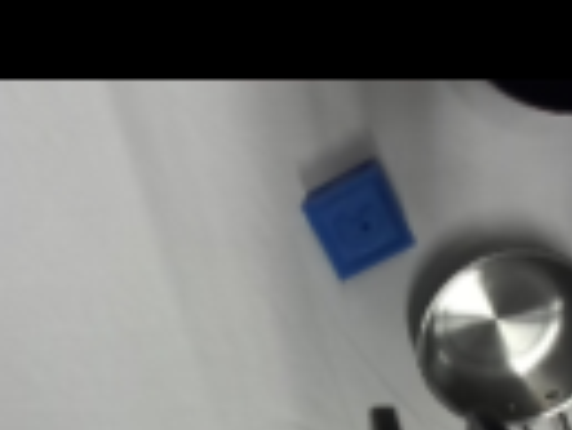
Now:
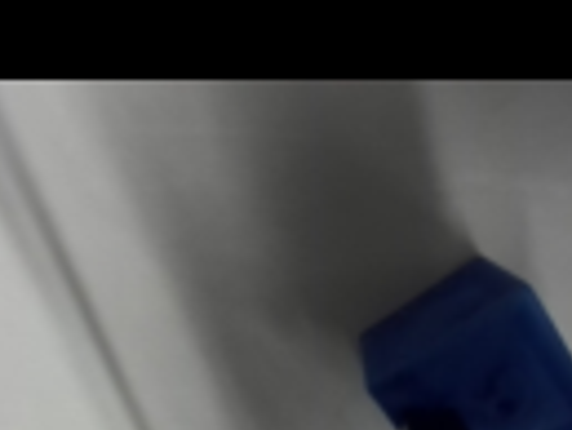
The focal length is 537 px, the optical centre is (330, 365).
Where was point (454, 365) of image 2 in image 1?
[341, 203]
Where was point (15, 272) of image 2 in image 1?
[127, 131]
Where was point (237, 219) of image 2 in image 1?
[248, 119]
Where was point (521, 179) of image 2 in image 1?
[399, 119]
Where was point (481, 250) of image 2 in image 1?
[375, 155]
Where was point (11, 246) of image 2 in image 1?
[126, 116]
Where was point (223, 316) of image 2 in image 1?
[235, 173]
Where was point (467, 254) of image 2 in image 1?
[368, 156]
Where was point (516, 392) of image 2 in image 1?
[369, 221]
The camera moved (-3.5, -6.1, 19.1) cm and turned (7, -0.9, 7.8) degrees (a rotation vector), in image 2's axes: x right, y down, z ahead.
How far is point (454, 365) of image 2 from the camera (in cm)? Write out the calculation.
Match in image 1: (341, 203)
Lens distortion: small
Corrected for the turn = (341, 203) rotated by (-7, 0.9, -7.8) degrees = (332, 272)
Disparity in x = 332 - 454 = -122 px
Pixels from centre = 332 - 330 = 2 px
Depth = (focal length * move right - pixels from centre * move ahead) / disparity = (537 * (-3.5) - 2 * 19.1) / (-122) = (-1879.5 - 38.2) / (-122) = -1917.7 / (-122) = 15.7 cm
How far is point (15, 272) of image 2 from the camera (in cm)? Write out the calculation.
Match in image 1: (127, 131)
Lens distortion: small
Corrected for the turn = (127, 131) rotated by (-7, 0.9, -7.8) degrees = (120, 234)
Disparity in x = 120 - 15 = 105 px
Pixels from centre = 120 - 330 = -210 px
Depth = (focal length * move right - pixels from centre * move ahead) / disparity = (537 * (-3.5) - (-210) * 19.1) / 105 = (-1879.5 - (-4011)) / 105 = 2131.5 / 105 = 20.3 cm
